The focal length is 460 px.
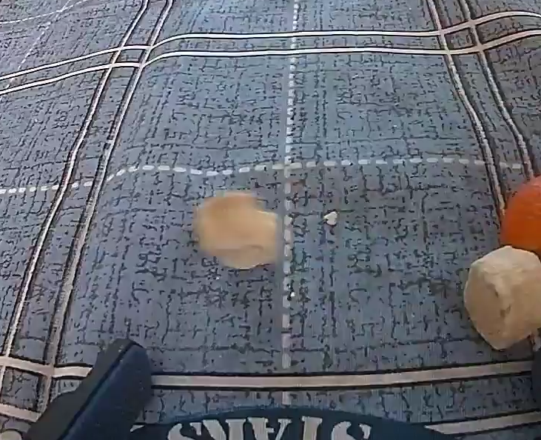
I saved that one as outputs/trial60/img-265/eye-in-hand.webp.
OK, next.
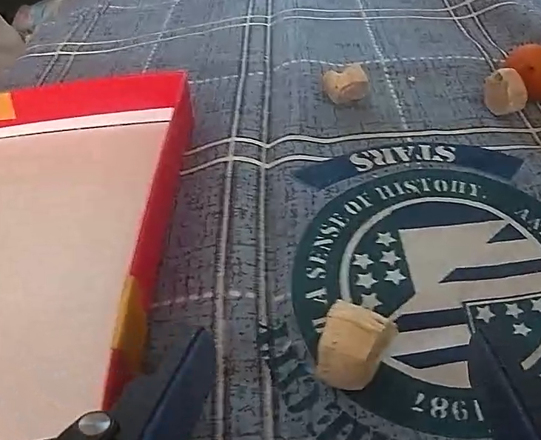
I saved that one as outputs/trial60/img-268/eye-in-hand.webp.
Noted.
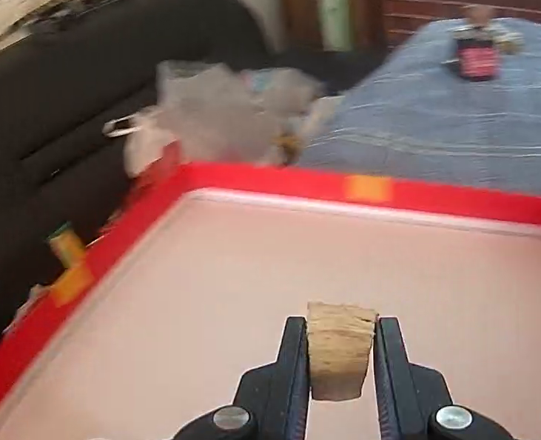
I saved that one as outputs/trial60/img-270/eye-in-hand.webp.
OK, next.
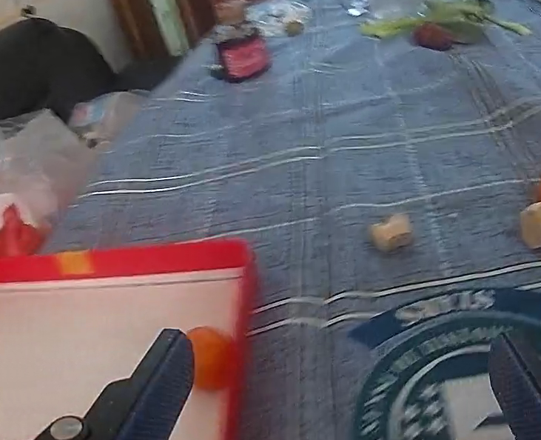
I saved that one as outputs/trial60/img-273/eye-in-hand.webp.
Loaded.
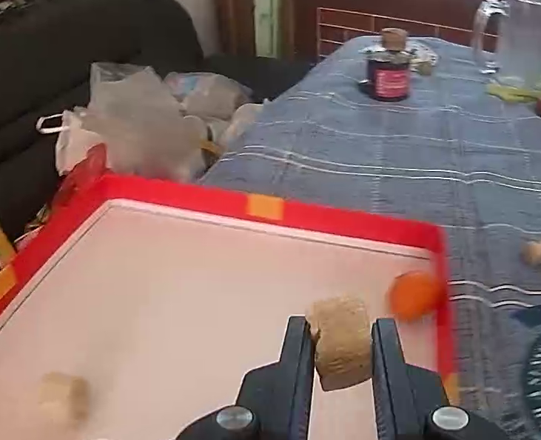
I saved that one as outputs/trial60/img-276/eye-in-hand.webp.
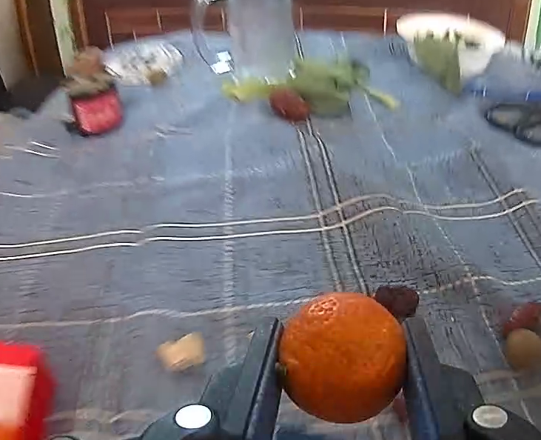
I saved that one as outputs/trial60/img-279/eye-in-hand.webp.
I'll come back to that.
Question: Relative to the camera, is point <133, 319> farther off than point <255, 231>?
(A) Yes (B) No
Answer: B

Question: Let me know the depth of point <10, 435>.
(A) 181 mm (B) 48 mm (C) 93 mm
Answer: A

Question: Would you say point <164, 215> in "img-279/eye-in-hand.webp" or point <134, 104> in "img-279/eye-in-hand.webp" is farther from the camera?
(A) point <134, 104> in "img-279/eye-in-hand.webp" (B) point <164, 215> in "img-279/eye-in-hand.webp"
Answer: A

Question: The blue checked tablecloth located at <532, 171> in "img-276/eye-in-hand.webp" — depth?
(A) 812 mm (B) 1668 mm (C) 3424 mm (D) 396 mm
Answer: D

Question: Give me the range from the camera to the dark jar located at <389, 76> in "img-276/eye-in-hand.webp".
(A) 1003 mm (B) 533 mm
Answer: B

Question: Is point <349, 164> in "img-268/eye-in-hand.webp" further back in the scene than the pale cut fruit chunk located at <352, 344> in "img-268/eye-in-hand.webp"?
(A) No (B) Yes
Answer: B

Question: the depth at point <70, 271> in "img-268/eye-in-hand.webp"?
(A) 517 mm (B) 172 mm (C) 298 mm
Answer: B

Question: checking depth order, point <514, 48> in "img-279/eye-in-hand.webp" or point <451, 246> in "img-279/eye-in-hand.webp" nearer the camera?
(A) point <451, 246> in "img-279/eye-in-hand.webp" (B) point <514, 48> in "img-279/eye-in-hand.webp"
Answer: A

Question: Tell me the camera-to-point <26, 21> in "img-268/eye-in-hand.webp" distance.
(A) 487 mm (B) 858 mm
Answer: B

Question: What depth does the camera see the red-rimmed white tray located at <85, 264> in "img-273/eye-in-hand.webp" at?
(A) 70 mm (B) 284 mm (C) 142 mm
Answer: B

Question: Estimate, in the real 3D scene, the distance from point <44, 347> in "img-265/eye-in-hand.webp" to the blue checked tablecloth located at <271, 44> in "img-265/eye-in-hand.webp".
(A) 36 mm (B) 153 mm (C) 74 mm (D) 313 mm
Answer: B

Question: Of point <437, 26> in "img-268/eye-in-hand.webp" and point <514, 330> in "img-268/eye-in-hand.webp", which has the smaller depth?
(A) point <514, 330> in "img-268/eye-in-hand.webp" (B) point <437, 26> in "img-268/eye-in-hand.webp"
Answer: A

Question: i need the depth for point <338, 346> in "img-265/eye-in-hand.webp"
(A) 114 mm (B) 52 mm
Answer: A

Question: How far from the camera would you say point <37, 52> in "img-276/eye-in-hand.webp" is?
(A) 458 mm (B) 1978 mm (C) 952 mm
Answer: C

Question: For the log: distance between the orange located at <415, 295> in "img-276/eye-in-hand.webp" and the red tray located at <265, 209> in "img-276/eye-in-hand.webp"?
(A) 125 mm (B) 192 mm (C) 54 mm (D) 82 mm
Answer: A

